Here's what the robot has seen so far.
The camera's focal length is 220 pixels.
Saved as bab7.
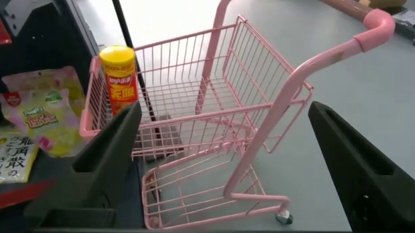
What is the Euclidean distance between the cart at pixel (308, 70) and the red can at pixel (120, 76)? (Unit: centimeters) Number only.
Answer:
36.7
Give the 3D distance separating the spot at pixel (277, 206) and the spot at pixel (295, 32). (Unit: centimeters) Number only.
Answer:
201.8
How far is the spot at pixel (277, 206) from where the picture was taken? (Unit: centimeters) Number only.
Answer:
98.1
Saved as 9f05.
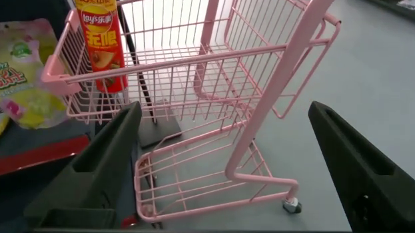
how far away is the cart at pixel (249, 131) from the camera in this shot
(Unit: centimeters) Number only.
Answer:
47.4
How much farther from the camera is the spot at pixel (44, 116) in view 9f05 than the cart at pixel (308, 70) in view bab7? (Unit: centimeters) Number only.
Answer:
14.7
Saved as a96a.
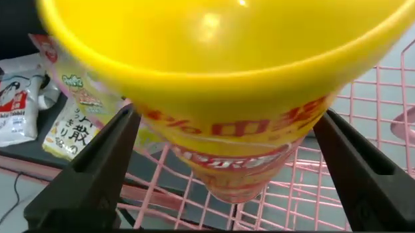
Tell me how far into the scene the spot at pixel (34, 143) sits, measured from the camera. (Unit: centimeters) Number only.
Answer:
47.7
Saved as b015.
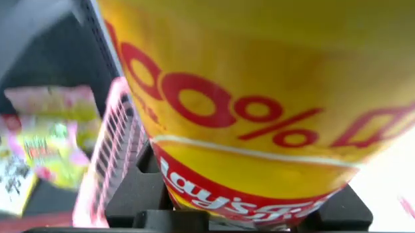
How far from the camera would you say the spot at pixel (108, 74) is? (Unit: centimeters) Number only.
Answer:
53.5
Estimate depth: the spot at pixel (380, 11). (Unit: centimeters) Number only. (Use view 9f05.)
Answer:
229.2
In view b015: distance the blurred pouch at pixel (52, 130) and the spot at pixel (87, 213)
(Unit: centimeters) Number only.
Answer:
21.5
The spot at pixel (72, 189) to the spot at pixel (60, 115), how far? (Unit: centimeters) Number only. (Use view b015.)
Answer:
18.5
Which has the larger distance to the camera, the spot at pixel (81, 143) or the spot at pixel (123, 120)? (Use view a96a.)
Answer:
spot at pixel (81, 143)
